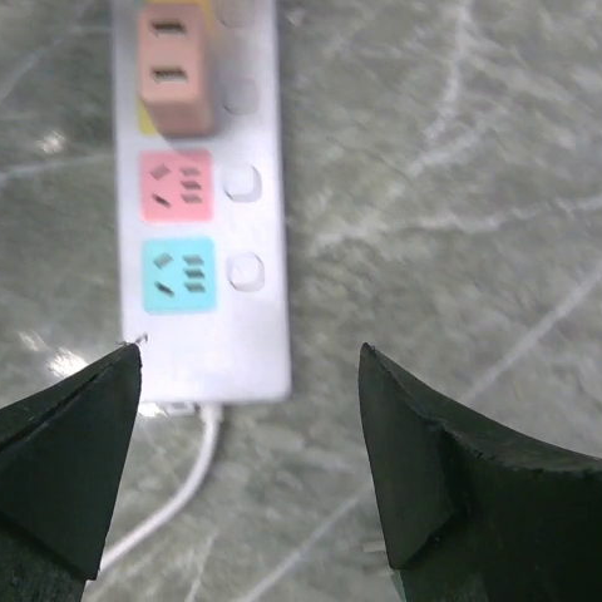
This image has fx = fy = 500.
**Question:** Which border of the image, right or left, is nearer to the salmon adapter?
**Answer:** left

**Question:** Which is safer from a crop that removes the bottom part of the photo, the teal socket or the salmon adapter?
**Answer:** the salmon adapter

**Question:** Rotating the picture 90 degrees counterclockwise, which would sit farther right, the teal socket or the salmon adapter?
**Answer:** the teal socket

